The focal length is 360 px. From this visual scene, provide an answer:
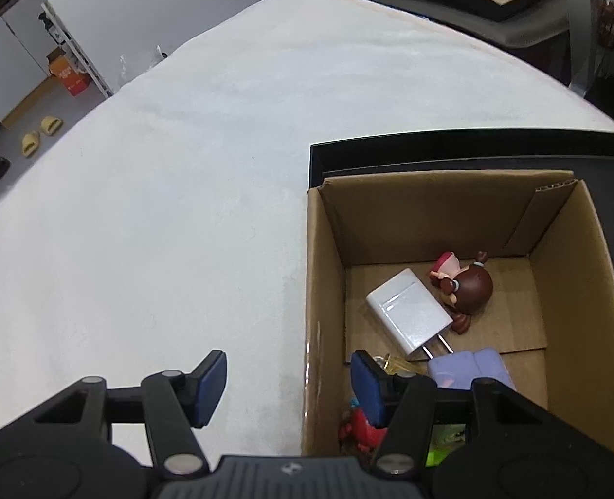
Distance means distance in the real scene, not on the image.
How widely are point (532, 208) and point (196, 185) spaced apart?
0.951 ft

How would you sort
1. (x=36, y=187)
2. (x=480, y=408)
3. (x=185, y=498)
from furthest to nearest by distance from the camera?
(x=36, y=187), (x=480, y=408), (x=185, y=498)

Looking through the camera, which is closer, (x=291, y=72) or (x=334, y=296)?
(x=334, y=296)

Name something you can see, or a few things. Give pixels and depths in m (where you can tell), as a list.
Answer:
- white cloth (176, 166): 0.362 m
- red toy (360, 430)
- pale purple block (473, 367): 0.165 m
- cardboard box (586, 257): 0.148 m
- white charger (408, 317): 0.204 m

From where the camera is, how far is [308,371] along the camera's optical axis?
0.14 metres

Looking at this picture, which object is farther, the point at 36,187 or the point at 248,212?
the point at 36,187

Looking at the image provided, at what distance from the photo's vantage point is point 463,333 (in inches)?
8.32

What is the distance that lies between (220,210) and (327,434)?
0.22 m

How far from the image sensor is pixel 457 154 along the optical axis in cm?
27.4

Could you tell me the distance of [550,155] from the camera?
0.858ft

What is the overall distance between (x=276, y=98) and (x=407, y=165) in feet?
0.59

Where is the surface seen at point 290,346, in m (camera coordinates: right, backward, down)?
(-0.011, -0.242, 0.067)

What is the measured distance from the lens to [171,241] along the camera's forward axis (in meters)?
0.31

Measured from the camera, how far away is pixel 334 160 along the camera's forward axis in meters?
0.29

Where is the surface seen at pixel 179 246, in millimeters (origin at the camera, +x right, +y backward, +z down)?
(-112, -306, -3)

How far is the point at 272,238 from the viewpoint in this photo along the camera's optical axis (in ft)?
0.95

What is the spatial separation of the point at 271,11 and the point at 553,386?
61.8 centimetres

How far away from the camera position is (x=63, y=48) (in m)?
1.30
